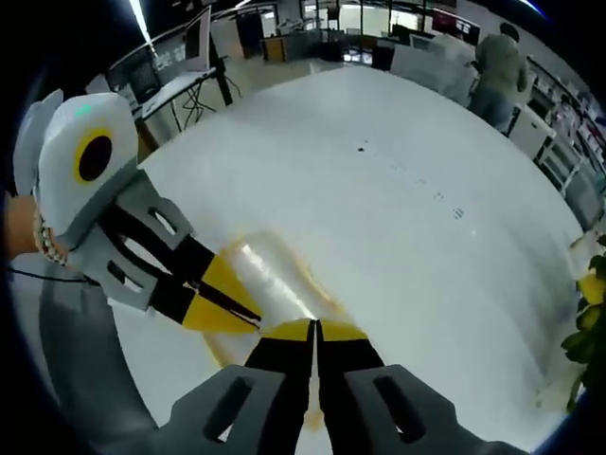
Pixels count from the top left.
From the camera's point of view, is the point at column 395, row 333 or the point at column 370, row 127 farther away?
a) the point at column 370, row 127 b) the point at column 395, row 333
a
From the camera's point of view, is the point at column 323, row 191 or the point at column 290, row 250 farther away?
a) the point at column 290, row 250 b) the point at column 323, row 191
b
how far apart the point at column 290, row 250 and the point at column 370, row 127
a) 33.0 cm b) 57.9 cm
a
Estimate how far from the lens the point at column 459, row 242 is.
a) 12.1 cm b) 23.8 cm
b
